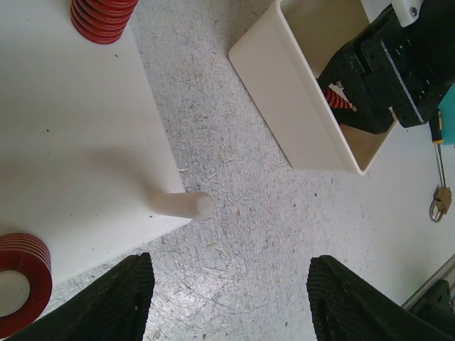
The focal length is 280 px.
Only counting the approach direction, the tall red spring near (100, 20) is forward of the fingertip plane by 94 millimeters.
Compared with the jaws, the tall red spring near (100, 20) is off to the left.
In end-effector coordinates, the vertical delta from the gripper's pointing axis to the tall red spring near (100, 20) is 82 millimeters up.
